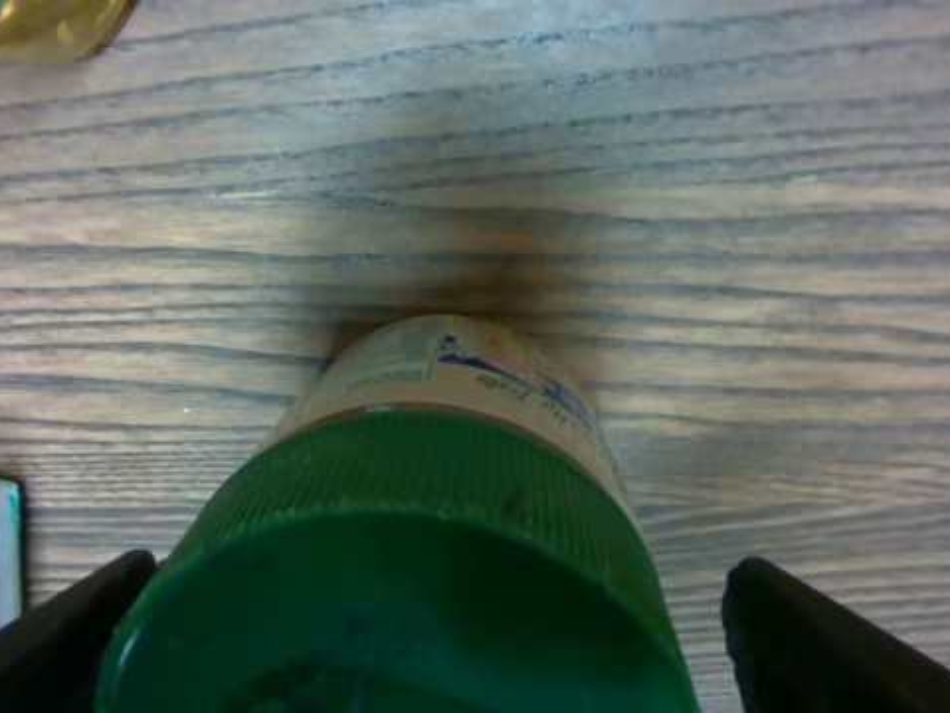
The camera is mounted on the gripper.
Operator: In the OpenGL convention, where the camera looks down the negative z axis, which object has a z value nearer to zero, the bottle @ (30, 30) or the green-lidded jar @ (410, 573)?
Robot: the green-lidded jar
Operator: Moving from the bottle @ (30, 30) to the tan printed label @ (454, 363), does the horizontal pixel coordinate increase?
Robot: yes
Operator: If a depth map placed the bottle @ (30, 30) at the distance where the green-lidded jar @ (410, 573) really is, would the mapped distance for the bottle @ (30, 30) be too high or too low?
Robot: too low
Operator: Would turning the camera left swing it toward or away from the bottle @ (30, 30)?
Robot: toward
